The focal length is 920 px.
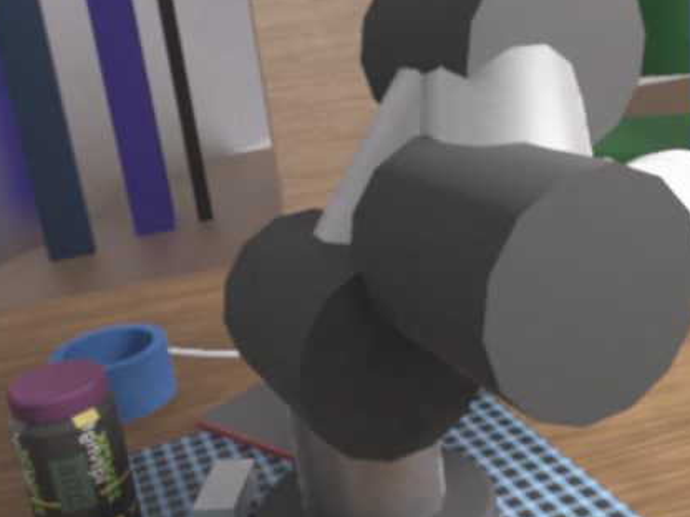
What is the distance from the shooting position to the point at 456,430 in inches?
26.24

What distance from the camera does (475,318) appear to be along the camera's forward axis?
0.342 meters

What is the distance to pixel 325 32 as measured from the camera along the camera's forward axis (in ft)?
7.428

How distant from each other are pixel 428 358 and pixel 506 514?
0.160 m

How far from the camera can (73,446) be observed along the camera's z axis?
0.526 meters

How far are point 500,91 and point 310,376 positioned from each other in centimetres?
15.9

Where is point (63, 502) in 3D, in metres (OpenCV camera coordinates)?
(-0.162, 0.141, 0.535)

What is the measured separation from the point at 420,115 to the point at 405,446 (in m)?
0.168

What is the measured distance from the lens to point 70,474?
530 mm

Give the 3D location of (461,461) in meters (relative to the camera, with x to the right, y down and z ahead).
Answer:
(0.071, 0.124, 0.562)

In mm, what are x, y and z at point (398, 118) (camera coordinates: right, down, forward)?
(28, -72, 471)

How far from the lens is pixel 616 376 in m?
0.371

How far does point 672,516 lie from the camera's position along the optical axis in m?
0.541

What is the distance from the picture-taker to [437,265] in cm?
36.6

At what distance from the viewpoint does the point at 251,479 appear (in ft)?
2.028
